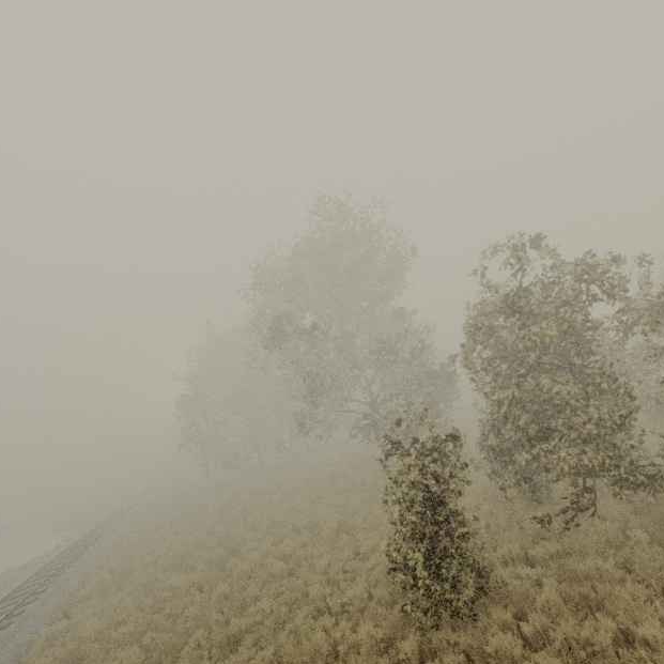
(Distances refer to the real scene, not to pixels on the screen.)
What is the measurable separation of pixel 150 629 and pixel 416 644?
8.45m

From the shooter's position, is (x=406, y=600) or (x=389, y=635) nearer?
(x=389, y=635)

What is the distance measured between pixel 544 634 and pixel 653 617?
1710 millimetres

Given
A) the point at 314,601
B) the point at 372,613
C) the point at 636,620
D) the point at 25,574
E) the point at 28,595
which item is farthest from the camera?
the point at 25,574

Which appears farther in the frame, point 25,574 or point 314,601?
point 25,574

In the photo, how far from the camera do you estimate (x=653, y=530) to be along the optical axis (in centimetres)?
751

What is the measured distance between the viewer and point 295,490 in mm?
21577

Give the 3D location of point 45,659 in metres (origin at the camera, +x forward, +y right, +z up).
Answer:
(9.94, -8.30, -9.50)

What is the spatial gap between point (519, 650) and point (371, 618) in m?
3.16

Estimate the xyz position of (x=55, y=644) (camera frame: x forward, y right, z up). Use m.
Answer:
(11.11, -8.97, -10.13)

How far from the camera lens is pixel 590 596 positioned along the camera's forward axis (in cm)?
591

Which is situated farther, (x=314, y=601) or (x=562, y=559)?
(x=314, y=601)

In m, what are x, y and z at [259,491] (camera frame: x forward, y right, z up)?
(25.22, -5.36, -11.79)

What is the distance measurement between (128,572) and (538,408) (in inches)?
725

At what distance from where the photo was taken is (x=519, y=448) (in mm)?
9185

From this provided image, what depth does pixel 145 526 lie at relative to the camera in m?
25.2

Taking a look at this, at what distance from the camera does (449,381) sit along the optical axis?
65.3ft

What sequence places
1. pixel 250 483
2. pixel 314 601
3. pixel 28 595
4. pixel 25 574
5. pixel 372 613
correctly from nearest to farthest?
1. pixel 372 613
2. pixel 314 601
3. pixel 28 595
4. pixel 25 574
5. pixel 250 483

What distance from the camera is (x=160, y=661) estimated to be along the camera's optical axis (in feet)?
29.5

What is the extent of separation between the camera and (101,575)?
1614cm

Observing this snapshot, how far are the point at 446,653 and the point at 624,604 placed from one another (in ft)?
10.3

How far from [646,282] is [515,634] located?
28.2 feet

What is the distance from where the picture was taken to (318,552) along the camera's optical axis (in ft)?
37.3
